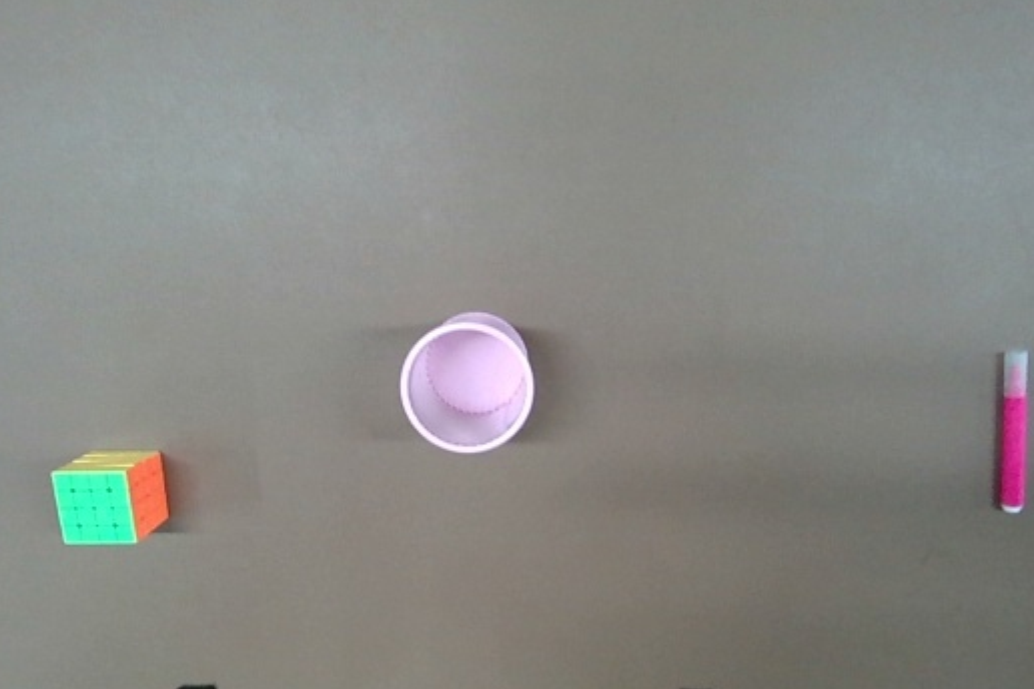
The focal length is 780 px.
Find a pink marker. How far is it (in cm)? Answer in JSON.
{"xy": [1014, 361], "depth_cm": 60.3}
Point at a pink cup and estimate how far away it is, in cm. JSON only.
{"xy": [465, 375], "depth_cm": 61.2}
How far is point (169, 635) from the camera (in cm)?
69.8
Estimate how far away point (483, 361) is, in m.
0.608
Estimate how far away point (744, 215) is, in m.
0.587
